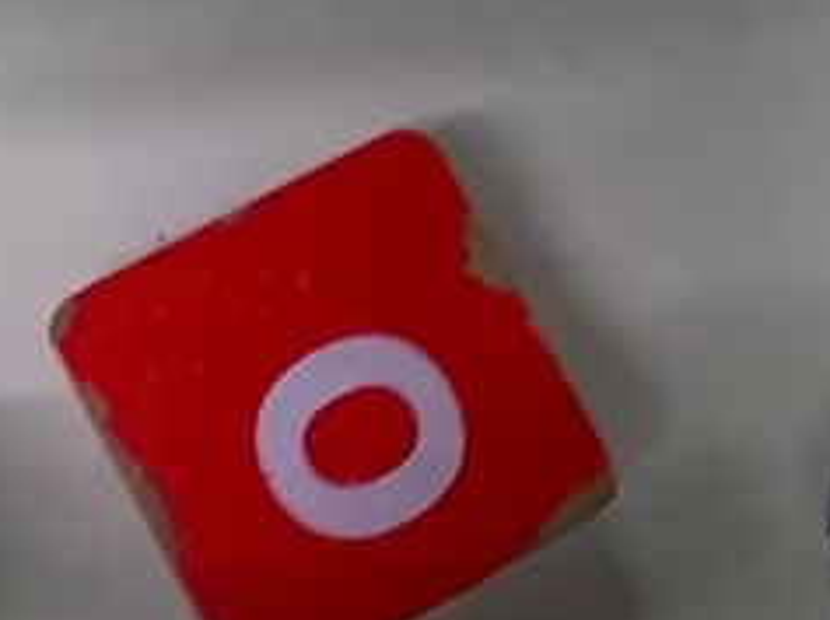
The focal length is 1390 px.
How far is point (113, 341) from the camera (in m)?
0.101
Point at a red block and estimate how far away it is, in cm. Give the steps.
Pixel: (341, 418)
Opposite edges: (232, 217), (442, 602)
Size in pixels = sqrt((442 - 232)^2 + (602 - 217)^2) = 439 px
Actual size: about 3.2 cm
Distance from the camera = focal length * actual size / size in pixels = 1390 * 3.2 / 439 = 10.1 cm
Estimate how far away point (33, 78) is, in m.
0.113
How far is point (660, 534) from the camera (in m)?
0.110
